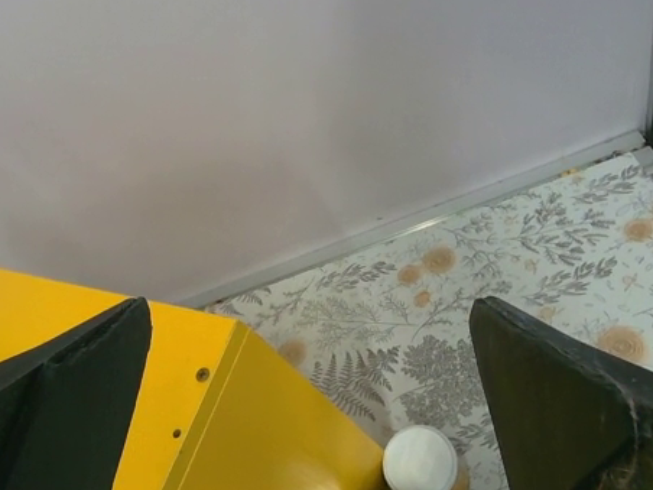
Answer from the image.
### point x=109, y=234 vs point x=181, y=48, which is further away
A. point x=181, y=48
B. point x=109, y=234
B

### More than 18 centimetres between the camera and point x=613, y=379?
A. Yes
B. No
B

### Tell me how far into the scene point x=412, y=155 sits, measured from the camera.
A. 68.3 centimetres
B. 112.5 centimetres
A

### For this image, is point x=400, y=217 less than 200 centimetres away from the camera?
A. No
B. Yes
B

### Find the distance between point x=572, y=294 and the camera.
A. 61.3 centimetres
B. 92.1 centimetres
A

